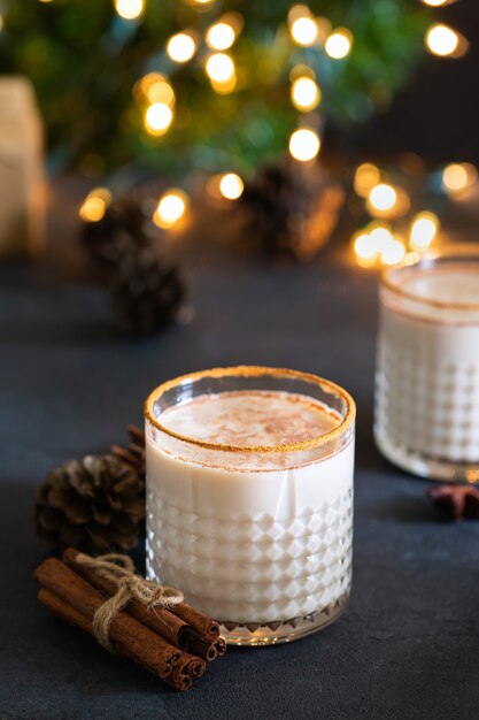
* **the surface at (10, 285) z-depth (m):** 1.103
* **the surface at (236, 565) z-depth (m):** 0.677
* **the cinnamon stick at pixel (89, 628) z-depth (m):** 0.684
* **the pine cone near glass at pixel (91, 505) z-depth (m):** 0.737
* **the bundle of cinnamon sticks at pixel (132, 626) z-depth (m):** 0.670
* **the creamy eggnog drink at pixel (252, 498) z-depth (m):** 0.666
